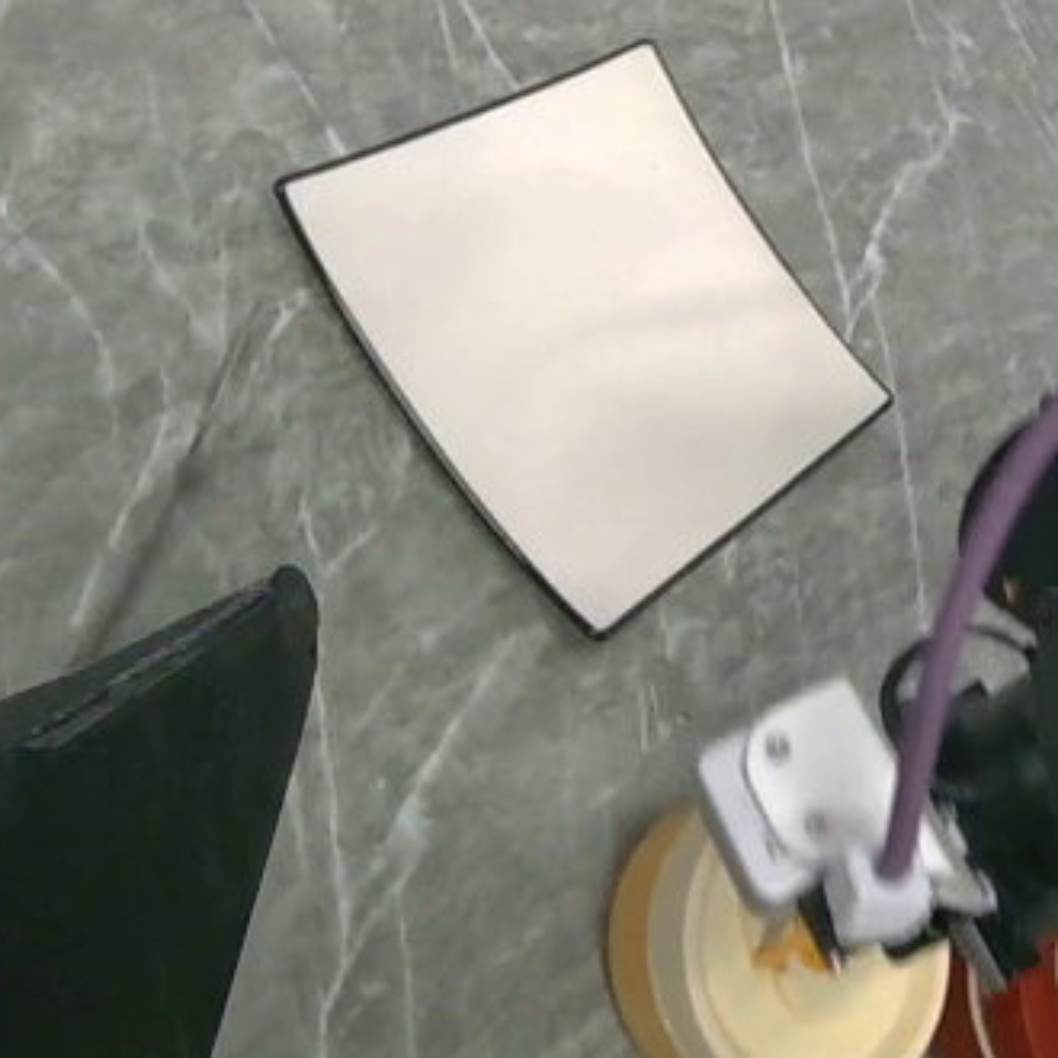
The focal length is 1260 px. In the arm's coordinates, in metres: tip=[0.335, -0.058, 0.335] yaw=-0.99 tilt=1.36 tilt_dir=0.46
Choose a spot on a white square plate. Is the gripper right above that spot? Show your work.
White square plate: pixel (549, 270)
Going straight down, the gripper lands at: (182, 885)
Gap right in the image ≈ 0.098 m
Gap up in the image ≈ 0.259 m
Image right, in the arm's axes = (cos(yaw), sin(yaw)) = (cos(-0.99), sin(-0.99)) = (0.549, -0.836)
Image up, in the arm's axes = (-sin(yaw), cos(yaw)) = (0.836, 0.549)
Move = gap right * image right + gap up * image up = 0.098 * (0.549, -0.836) + 0.259 * (0.836, 0.549) = (0.270, 0.060) m
Goal = tip + move = (0.335, -0.058) + (0.270, 0.060) = (0.605, 0.002) m
Distance to move = sqrt(0.270^2 + 0.060^2) = 0.277 m
Lined up (within 0.02 m)? 0.277 >= 0.02, so no
